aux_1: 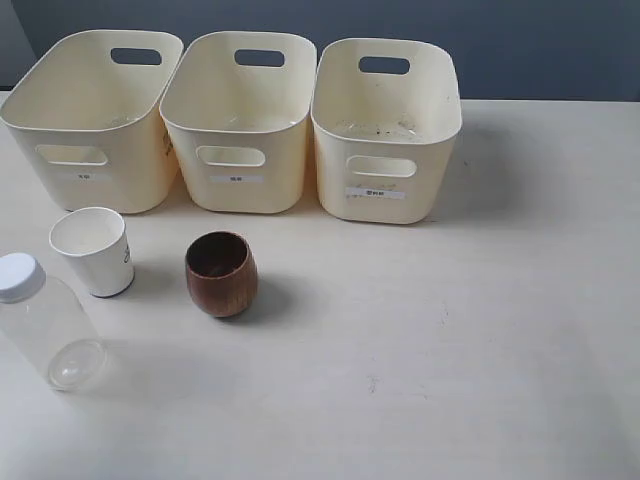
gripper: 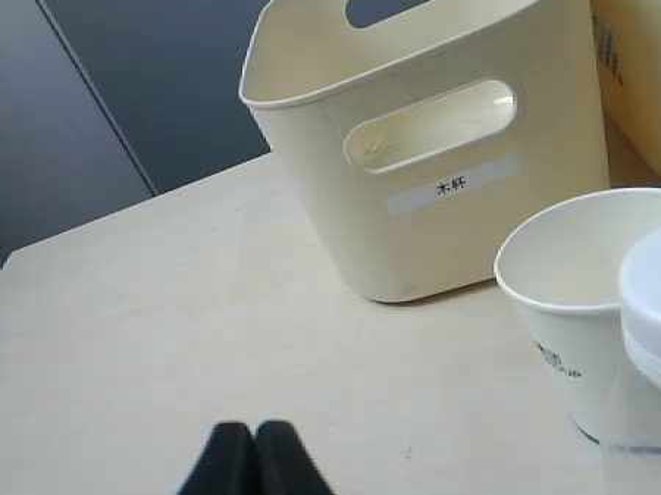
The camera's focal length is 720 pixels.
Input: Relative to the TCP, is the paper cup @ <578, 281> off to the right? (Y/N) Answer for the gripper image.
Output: Y
